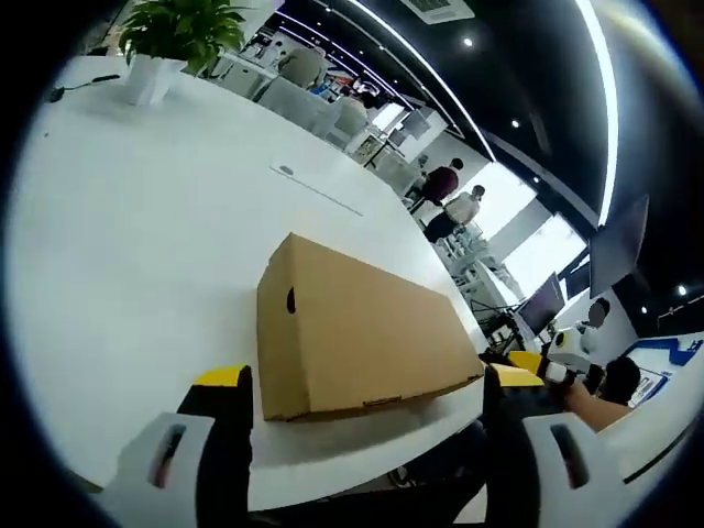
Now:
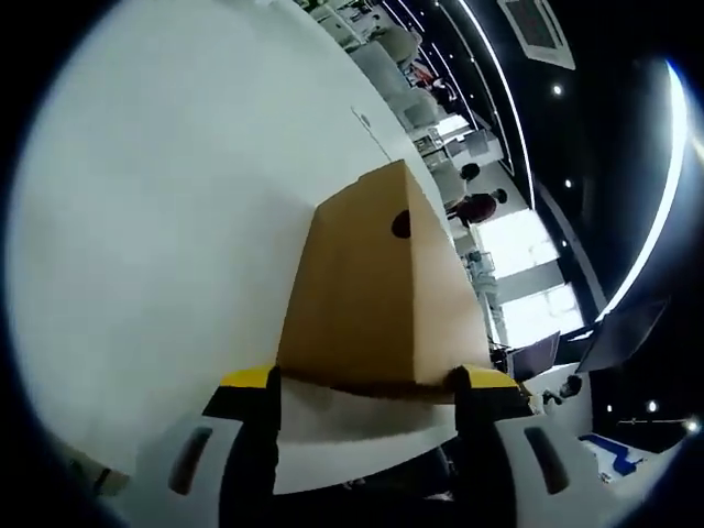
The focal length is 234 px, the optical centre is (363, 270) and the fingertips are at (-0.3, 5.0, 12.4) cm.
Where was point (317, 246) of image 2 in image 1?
[263, 322]
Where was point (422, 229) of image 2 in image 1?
[315, 293]
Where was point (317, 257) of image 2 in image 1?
[265, 332]
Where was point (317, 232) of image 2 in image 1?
[261, 308]
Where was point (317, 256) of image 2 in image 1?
[264, 331]
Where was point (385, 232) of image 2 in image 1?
[284, 309]
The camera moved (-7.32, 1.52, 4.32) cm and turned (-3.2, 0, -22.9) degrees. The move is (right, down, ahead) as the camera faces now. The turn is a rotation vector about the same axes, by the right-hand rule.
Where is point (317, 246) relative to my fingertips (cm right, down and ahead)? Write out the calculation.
In image 1: (263, 322)
Lens distortion: too large to triangulate
Depth by eye ≈ 17.2 cm
Right of the camera = (x − centre x) × depth / focal length = (317 − 363) × 17.2 / 234 = -3.4 cm
Down from the camera = (y − centre y) × depth / focal length = (246 − 270) × 17.2 / 234 = -1.8 cm
From the fingertips = (right, down, depth) − fingertips = (-3.4, -1.8, 17.2) − (-0.3, 5.0, 12.4) = (-3.1, -6.8, 4.8) cm
Between the fingers? no
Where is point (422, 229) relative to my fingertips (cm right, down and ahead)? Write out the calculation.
In image 1: (315, 293)
Lens distortion: small
Corrected for the turn = (315, 293) rotated by (3.2, 0, 22.9) degrees = (312, 260)
Parallax in x = 312 − 422 = -110 px
Pixels from centre = 312 − 363 = -51 px
Depth = (focal length × move right − pixels from centre × move ahead) / parallax = (234 × (-7.32) − (-51) × 4.32) / (-110) = (-1712.88 − (-220.32)) / (-110) = -1492.56 / (-110) = 13.6 cm
Right of the camera = (x − centre x) × depth / focal length = (422 − 363) × 13.6 / 234 = 3.4 cm
Down from the camera = (y − centre y) × depth / focal length = (229 − 270) × 13.6 / 234 = -2.4 cm
From the fingertips = (right, down, depth) − fingertips = (3.4, -2.4, 13.6) − (-0.3, 5.0, 12.4) = (3.7, -7.4, 1.2) cm
Between the fingers? no
